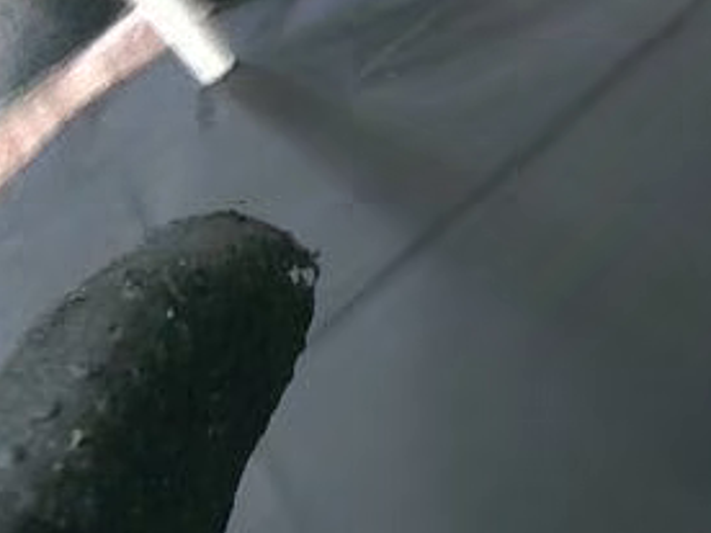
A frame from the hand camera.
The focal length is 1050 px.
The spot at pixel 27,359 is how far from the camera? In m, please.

~0.076 metres

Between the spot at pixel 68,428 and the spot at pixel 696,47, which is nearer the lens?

The spot at pixel 68,428

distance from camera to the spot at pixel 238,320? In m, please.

~0.092 metres

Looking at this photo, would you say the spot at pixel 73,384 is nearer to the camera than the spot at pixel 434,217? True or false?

True

